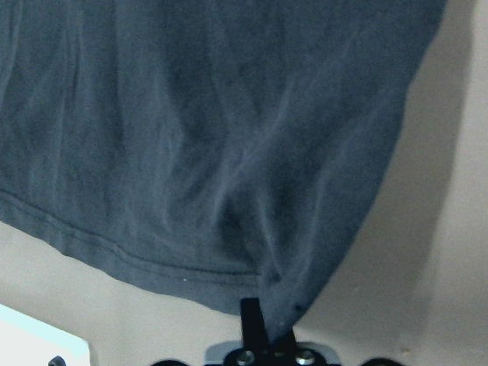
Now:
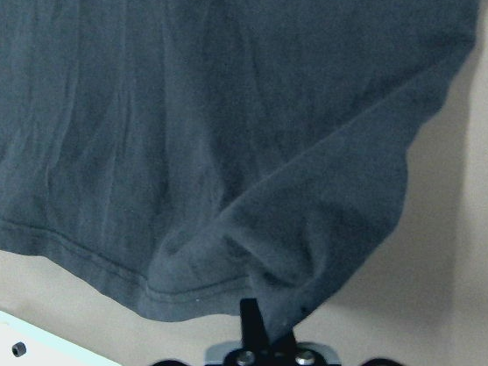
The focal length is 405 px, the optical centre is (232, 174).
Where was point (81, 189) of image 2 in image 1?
[30, 143]
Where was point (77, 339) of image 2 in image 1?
[33, 312]
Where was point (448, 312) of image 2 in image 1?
[431, 265]
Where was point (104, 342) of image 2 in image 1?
[62, 314]
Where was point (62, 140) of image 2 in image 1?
[7, 88]
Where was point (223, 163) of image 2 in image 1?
[182, 104]
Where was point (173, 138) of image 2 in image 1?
[125, 78]
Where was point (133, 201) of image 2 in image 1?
[85, 154]
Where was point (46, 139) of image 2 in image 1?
out of view
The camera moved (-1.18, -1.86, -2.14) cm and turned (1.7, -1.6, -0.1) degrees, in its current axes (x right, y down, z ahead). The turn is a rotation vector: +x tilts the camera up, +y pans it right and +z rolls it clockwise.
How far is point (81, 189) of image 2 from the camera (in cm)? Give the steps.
In image 1: (30, 143)
Lens distortion: small
Without the rotation = (30, 143) rotated by (-1.7, 1.6, 0.1) degrees = (44, 155)
Shift in x = 44 - 81 = -37 px
Pixels from centre = 44 - 232 = -188 px
Depth = (focal length · move right - pixels from centre · move ahead) / shift = (405 · (-1.18) - (-188) · (-2.14)) / (-37) = (-477.9 - 402.32) / (-37) = -880.22 / (-37) = 23.8 cm
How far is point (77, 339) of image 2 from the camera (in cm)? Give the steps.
In image 1: (33, 312)
Lens distortion: small
Without the rotation = (33, 312) rotated by (-1.7, 1.6, 0.1) degrees = (45, 323)
Shift in x = 45 - 77 = -32 px
Pixels from centre = 45 - 232 = -187 px
Depth = (focal length · move right - pixels from centre · move ahead) / shift = (405 · (-1.18) - (-187) · (-2.14)) / (-32) = (-477.9 - 400.18) / (-32) = -878.08 / (-32) = 27.4 cm
